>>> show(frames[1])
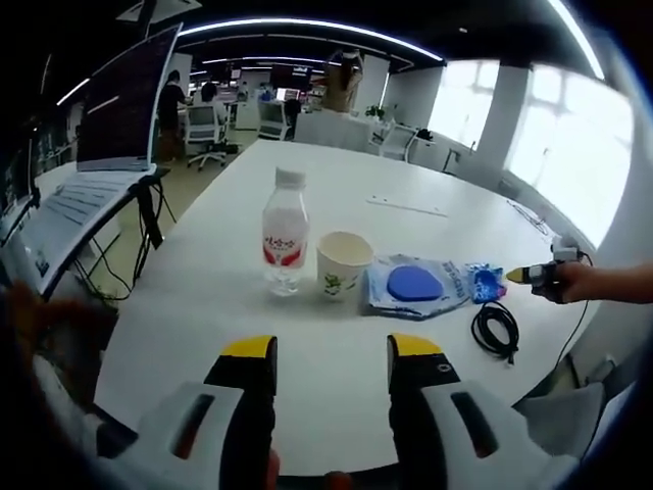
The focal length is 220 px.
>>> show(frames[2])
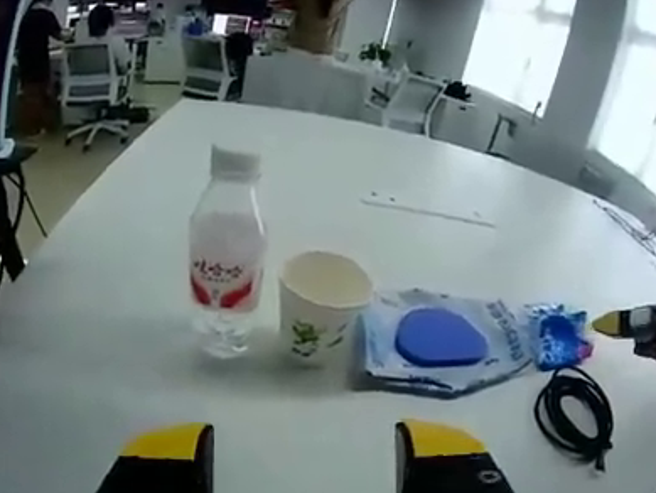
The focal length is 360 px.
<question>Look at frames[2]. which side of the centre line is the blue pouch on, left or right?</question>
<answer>right</answer>
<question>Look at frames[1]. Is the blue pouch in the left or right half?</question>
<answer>right</answer>
